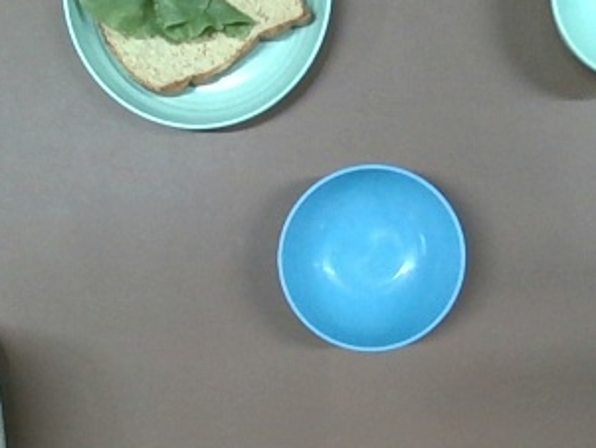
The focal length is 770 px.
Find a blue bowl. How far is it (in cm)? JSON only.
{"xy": [373, 236], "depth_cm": 59.6}
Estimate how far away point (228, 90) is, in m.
0.589
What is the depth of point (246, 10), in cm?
56.1
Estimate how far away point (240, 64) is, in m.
0.585
